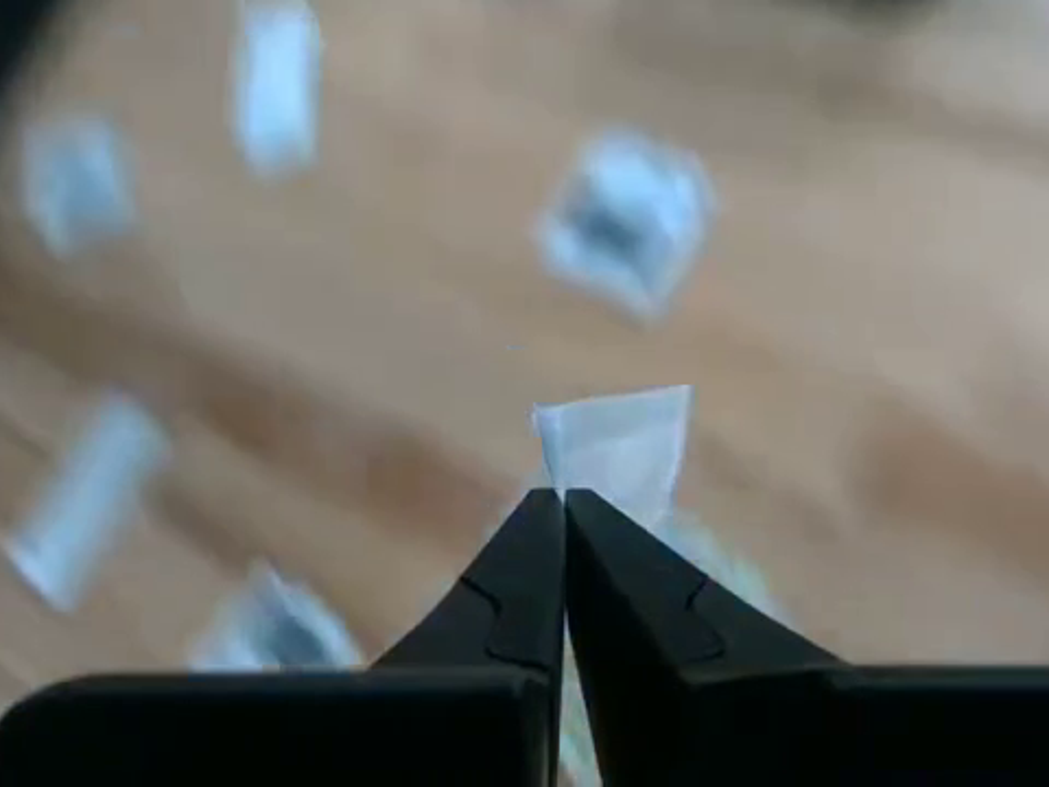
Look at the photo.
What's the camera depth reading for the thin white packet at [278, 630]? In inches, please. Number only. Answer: 10.8
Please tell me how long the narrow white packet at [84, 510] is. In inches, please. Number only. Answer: 3.6
